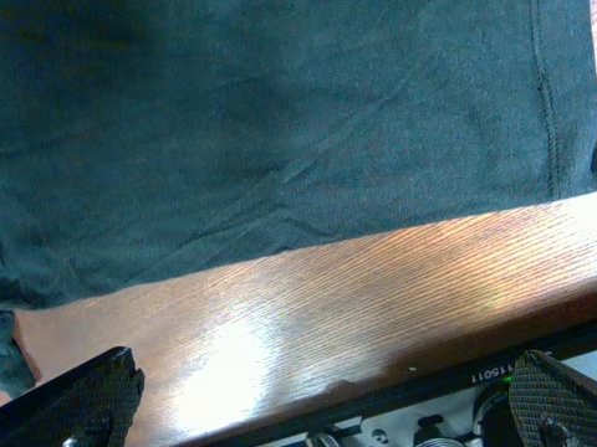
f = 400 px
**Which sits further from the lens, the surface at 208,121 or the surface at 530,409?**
the surface at 208,121

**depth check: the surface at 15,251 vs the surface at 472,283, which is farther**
the surface at 15,251

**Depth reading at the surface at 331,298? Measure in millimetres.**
~258 mm

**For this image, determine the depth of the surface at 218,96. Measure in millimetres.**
~227 mm

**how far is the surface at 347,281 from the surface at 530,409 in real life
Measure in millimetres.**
~166 mm

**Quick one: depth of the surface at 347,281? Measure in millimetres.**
~249 mm

